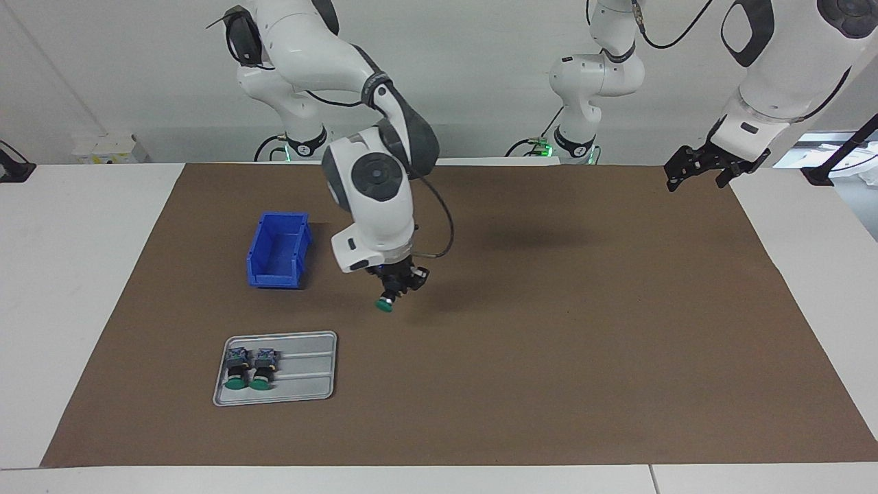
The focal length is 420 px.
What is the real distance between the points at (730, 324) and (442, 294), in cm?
66.1
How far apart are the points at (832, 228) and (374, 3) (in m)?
1.547
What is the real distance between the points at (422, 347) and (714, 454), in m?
0.597
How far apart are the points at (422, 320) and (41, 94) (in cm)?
187.0
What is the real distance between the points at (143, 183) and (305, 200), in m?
0.464
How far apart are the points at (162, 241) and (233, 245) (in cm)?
18.2
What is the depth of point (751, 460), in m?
0.801
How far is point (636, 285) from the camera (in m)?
1.015
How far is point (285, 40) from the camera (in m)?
0.652
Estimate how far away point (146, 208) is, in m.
1.130
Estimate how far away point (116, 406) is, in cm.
83.3
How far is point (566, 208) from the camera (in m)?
1.151
